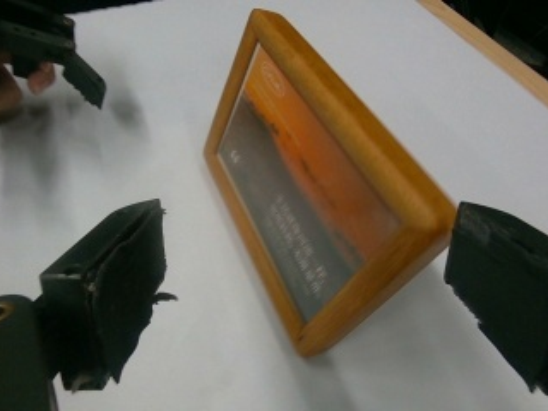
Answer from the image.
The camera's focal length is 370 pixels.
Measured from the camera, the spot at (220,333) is 8.9 inches away.
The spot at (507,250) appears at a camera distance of 3.0 inches.
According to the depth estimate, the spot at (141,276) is 3.1 inches from the camera.
